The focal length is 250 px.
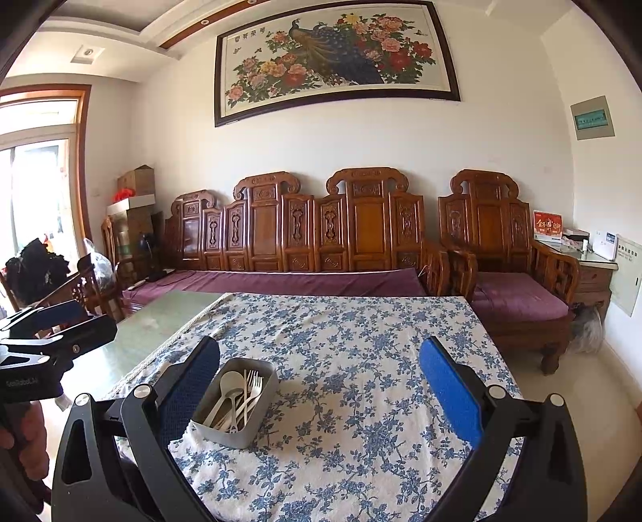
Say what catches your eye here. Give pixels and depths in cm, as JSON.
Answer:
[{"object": "tray", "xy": [257, 425], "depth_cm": 38.3}]

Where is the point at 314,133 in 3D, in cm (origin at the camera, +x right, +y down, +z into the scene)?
(-3.3, -93.2, 149.5)

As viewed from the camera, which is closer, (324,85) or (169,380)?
(169,380)

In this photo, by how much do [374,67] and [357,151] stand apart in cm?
65.2

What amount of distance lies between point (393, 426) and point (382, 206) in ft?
4.339

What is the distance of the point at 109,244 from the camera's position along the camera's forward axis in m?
1.561

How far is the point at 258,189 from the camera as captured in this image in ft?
5.461

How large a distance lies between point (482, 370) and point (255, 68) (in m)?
2.195

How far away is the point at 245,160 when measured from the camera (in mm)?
1663

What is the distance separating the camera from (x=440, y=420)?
14.40 inches

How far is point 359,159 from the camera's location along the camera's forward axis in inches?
58.53

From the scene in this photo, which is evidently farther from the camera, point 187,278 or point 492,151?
point 187,278

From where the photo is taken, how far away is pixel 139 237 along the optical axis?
67.79 inches

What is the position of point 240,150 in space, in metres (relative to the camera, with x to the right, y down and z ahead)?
(-0.600, -0.911, 1.644)

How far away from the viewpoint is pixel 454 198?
1.354 meters

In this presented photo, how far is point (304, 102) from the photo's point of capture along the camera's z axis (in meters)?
1.419

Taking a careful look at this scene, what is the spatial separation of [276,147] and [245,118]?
37.5 centimetres

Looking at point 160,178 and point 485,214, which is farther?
point 160,178
